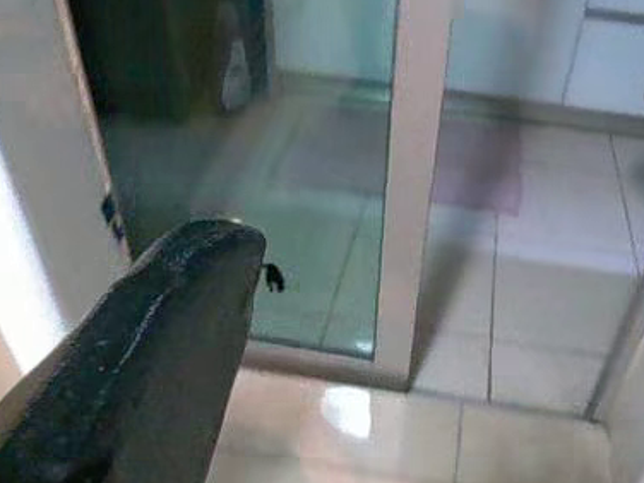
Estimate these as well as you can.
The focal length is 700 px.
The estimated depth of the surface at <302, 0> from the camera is 66.3 centimetres.
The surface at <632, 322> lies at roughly 74.3 centimetres from the camera.
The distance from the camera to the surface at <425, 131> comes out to 70.1 centimetres.
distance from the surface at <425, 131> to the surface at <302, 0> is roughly 17.6 centimetres
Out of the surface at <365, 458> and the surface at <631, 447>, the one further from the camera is the surface at <365, 458>.
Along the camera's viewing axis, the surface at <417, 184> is 74.2 centimetres out.
